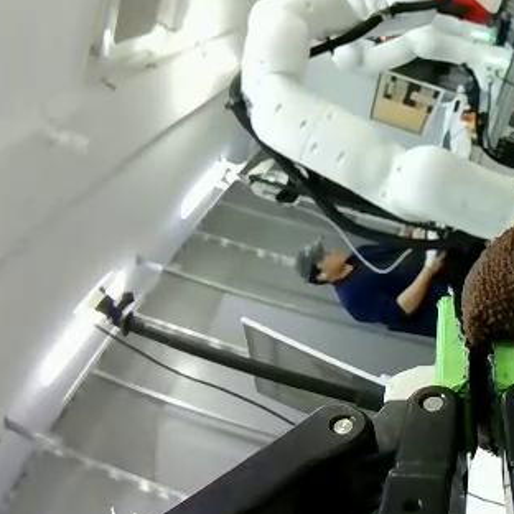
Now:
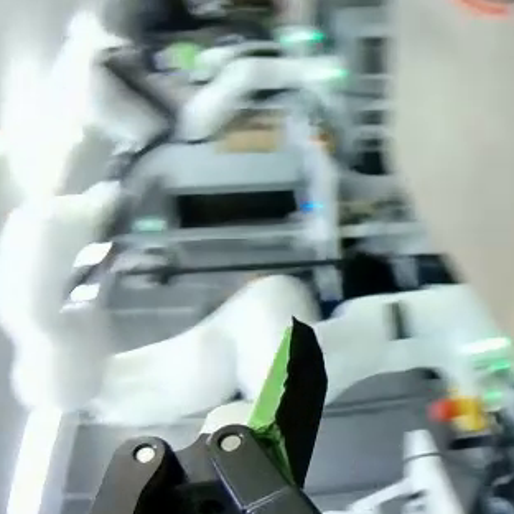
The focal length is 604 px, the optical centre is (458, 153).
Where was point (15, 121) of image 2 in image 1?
[190, 31]
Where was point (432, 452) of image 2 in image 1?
hidden
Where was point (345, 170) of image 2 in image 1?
[486, 157]
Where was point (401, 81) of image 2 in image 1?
out of view
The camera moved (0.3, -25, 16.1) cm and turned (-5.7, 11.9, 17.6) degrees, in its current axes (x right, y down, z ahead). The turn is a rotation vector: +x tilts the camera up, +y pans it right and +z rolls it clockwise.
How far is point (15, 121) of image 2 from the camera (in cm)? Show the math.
In image 1: (190, 31)
Lens distortion: too large to triangulate
Depth ≈ 281.5 cm
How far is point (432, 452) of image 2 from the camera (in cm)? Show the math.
In image 1: hidden, so can't triangulate
Depth ≈ 100.6 cm
